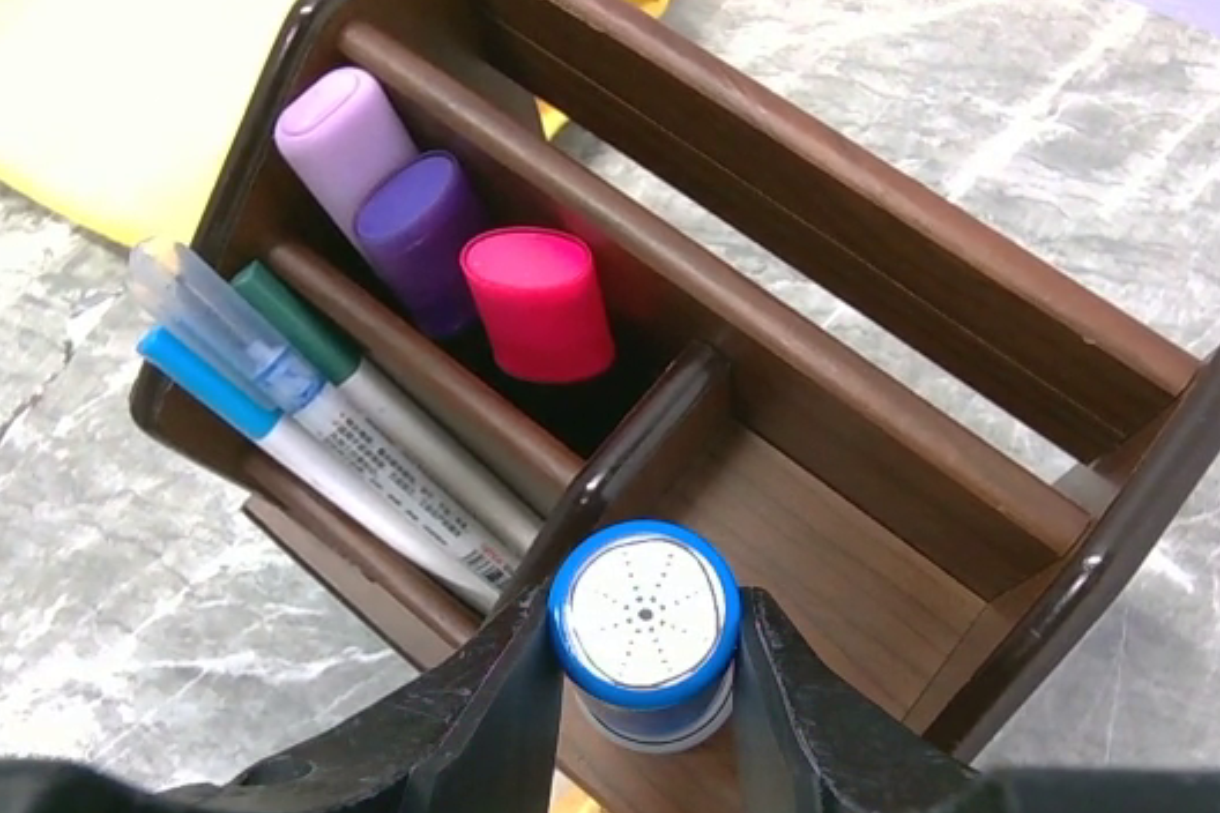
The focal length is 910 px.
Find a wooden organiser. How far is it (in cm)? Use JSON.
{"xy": [941, 571], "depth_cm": 18.8}
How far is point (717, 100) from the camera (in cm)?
17.1
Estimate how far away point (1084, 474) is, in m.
0.18
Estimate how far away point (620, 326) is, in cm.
19.4
